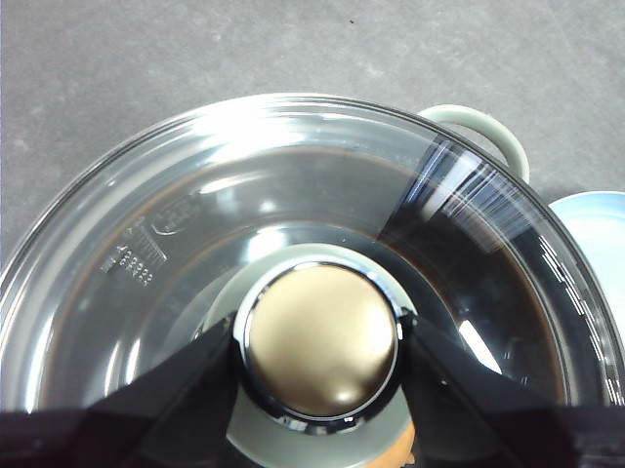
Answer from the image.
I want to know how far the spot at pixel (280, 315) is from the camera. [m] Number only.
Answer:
0.11
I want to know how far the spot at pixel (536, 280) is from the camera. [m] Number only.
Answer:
0.20
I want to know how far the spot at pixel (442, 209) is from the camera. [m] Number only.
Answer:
0.21
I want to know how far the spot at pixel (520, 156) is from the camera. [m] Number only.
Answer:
0.23
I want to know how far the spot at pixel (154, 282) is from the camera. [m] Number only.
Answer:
0.20
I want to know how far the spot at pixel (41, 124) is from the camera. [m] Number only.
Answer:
0.35
